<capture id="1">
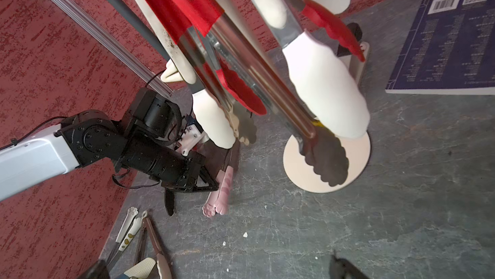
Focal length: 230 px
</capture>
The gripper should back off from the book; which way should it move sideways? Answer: left
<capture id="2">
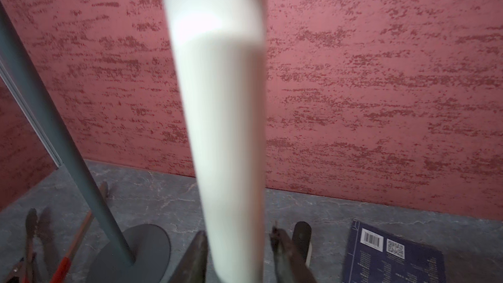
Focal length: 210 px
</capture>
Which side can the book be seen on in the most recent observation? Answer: right
